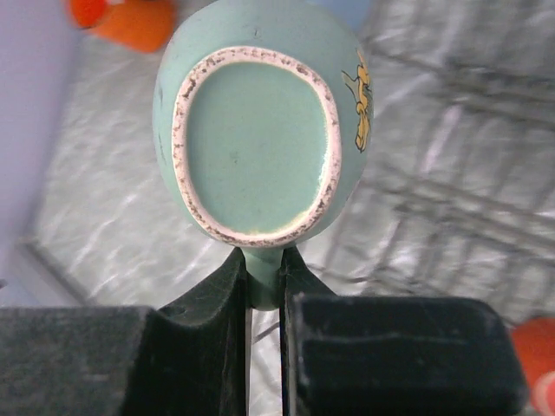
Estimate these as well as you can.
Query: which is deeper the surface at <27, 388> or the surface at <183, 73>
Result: the surface at <183, 73>
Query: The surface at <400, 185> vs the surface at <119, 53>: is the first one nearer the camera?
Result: yes
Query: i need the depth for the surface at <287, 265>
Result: 109 millimeters
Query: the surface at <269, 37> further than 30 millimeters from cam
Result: yes
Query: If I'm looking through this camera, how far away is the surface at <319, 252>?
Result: 339 millimeters
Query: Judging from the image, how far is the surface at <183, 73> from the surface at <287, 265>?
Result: 63 millimeters
